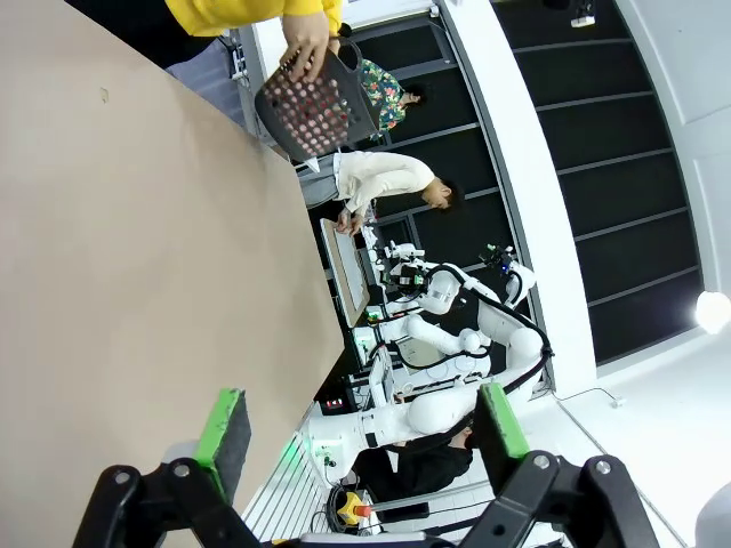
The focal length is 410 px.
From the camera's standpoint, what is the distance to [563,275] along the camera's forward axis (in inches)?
168.71

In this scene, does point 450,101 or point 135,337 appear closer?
point 135,337

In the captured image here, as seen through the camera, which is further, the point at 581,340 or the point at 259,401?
the point at 581,340

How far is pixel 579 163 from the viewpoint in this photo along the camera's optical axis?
423.4 cm

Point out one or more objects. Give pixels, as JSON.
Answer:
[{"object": "basket", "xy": [314, 103]}]

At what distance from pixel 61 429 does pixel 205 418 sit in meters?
0.206

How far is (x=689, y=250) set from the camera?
4156 mm

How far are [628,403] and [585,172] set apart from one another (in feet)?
8.607

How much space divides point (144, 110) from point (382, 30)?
5154 mm

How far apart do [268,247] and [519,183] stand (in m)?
4.075

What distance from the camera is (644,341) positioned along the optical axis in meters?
4.298

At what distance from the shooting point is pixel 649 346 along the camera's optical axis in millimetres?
4291

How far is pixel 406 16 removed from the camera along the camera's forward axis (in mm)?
4575

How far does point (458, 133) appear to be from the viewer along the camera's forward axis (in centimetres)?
455.3

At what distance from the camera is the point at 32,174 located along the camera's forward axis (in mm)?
242

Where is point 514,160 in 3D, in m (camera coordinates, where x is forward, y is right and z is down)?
(4.265, 1.655, -1.334)

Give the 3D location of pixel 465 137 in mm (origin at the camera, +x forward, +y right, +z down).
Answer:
(4538, 1167, -1666)
